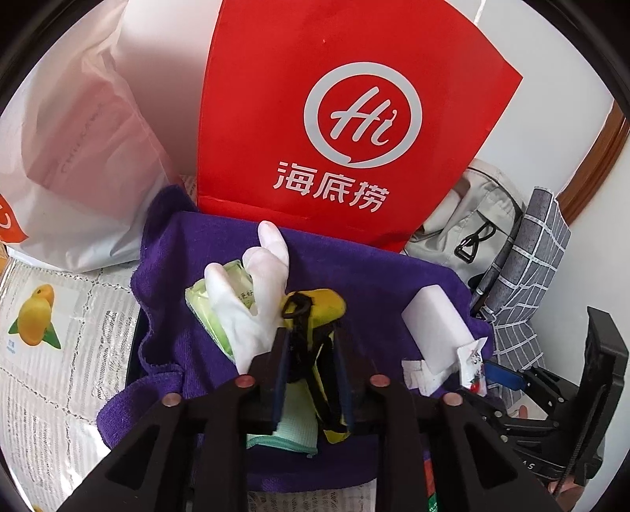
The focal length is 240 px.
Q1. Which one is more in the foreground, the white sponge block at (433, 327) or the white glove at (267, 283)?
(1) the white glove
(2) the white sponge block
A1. 1

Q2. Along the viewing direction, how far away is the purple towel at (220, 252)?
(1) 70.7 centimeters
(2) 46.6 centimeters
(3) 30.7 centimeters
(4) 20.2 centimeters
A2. 4

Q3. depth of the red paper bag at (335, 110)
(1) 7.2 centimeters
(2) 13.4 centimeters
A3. 2

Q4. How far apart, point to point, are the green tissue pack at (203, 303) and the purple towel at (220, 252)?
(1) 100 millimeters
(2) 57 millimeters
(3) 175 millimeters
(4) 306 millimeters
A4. 2

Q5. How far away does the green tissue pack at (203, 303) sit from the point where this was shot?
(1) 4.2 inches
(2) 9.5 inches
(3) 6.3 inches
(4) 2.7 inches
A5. 3

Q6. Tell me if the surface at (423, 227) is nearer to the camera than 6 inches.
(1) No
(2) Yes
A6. 1

